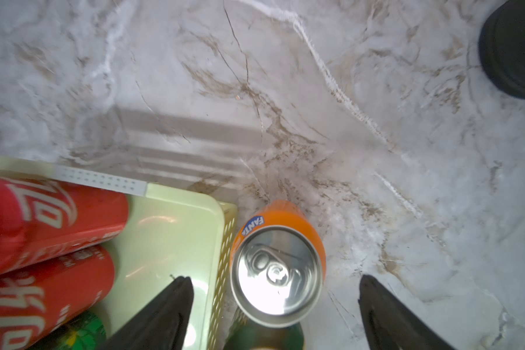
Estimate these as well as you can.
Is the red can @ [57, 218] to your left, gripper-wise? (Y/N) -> Y
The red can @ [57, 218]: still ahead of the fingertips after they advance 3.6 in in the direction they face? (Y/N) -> N
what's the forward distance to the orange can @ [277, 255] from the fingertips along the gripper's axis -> 2.3 cm
